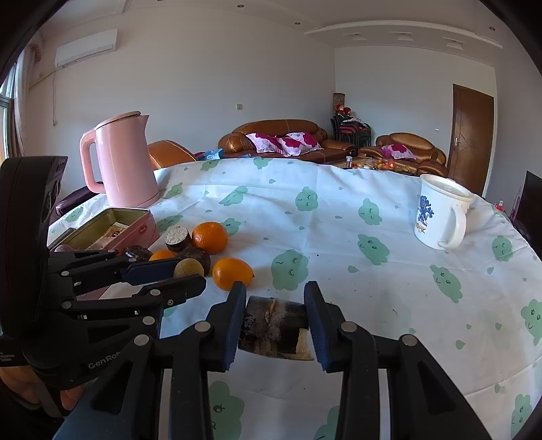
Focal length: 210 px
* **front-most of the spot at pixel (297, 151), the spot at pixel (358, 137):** The spot at pixel (297, 151).
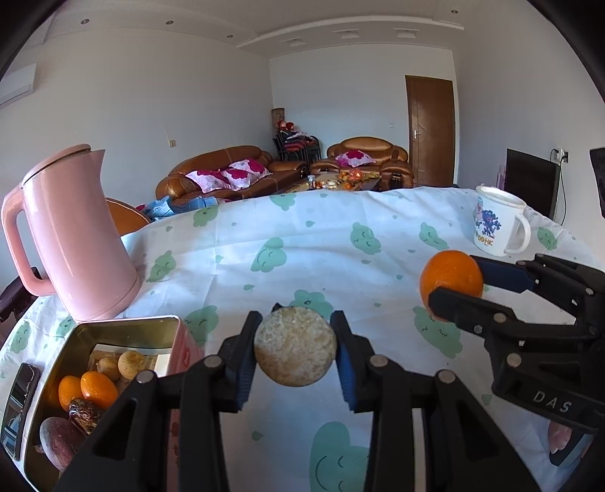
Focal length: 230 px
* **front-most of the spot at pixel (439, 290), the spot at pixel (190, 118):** The spot at pixel (439, 290).
